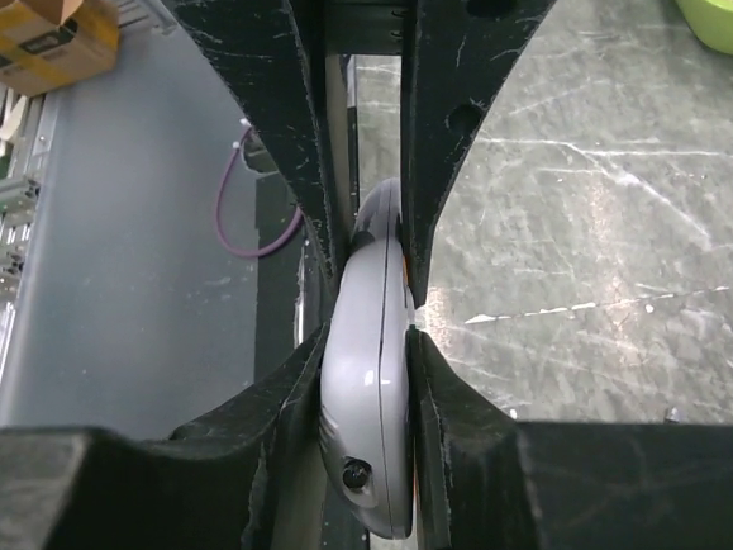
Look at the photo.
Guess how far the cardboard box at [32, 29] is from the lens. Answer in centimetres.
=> 69.4 cm
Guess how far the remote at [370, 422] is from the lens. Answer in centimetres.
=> 9.4 cm
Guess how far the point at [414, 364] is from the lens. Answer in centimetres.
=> 11.3 cm
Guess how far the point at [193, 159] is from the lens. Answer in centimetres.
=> 65.5 cm
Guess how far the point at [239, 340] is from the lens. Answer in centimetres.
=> 53.7 cm
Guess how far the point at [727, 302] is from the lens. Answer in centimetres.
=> 38.1 cm
